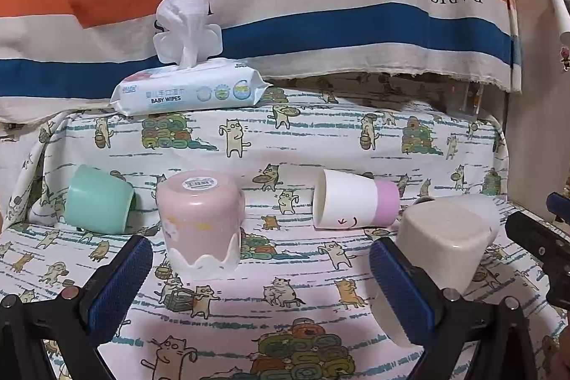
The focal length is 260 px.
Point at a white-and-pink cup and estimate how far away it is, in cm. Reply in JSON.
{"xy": [353, 205], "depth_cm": 29.6}
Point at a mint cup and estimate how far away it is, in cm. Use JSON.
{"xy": [99, 199], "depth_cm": 28.9}
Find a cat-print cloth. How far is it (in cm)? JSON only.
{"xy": [244, 319], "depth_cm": 19.0}
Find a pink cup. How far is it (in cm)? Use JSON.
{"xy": [200, 222], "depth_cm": 21.8}
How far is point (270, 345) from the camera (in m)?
0.16
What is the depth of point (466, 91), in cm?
36.1
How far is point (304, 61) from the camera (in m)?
0.40
